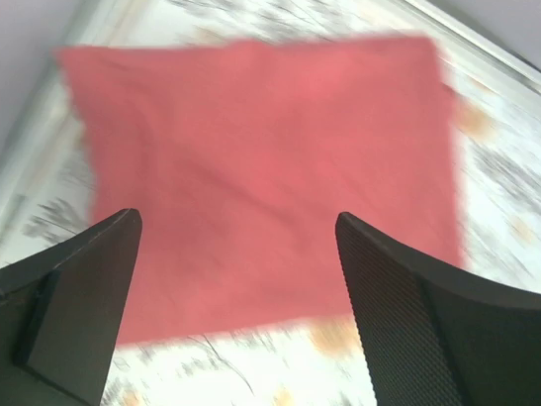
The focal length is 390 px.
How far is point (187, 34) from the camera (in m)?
0.289
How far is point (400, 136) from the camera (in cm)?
30.1
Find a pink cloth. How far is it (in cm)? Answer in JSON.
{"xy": [238, 146], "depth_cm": 28.3}
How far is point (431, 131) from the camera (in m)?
0.305
